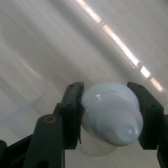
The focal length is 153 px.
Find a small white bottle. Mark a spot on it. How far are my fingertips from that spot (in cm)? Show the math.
Where the fingertips would meet: pixel (102, 92), depth ≈ 11.2 cm
Small white bottle: pixel (110, 115), depth ≈ 6.8 cm
Ahead = object depth - fingertip depth = 6.8 - 11.2 = -4.4 cm
Right of the fingertips ≈ 0.0 cm
Down from the fingertips ≈ 0.8 cm
Straight-line distance = √(ahead² + right² + down²) = √((-4.4)² + 0.0² + 0.8²) = 4.5 cm
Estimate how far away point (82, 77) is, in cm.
15.2
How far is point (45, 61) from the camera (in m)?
0.150
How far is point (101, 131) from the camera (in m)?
0.069
